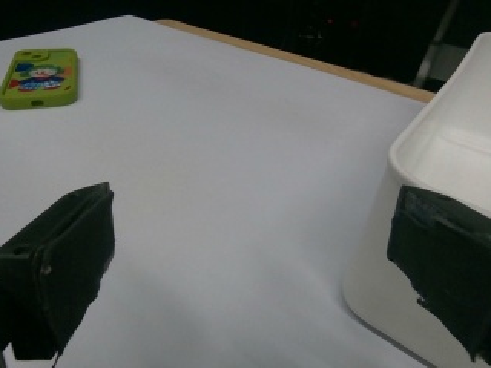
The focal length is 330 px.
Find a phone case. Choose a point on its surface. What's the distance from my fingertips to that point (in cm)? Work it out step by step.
Where the fingertips would meet: at (243, 208), depth: about 11.2 cm
Phone case: at (37, 75), depth: about 37.5 cm
Forward = object depth - fingertip depth = 37.5 - 11.2 = 26.3 cm
Right of the fingertips: about -21.2 cm
Down from the fingertips: about -13.1 cm
Distance = sqrt(forward^2 + right^2 + down^2) = sqrt(26.3^2 + (-21.2)^2 + (-13.1)^2) = 36.2 cm
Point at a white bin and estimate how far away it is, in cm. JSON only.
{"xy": [476, 177], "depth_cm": 27.8}
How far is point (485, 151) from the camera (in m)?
0.307
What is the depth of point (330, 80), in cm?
43.2
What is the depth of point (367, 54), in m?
1.675
